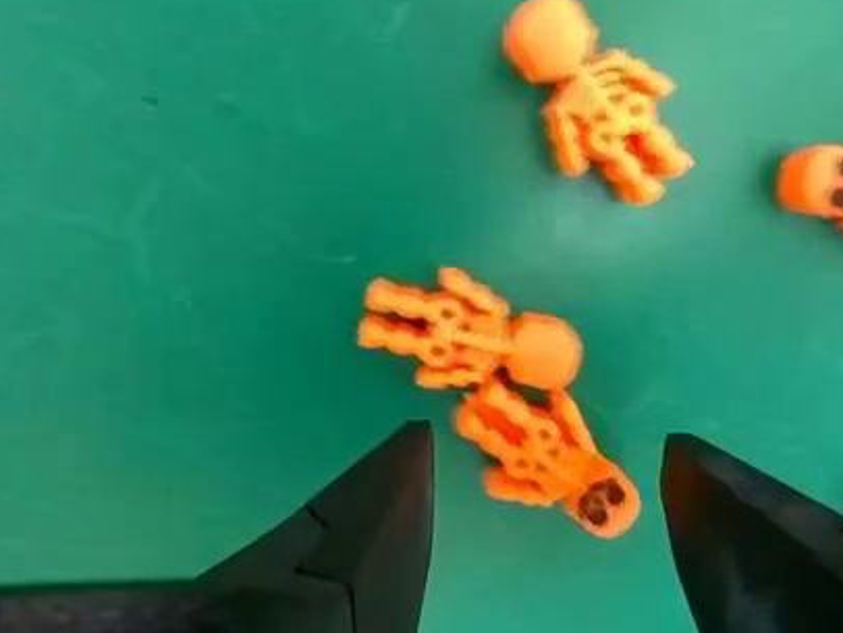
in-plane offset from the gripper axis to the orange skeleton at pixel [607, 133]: Right by 1cm, then up by 5cm.
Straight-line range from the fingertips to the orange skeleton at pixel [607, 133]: 5cm.
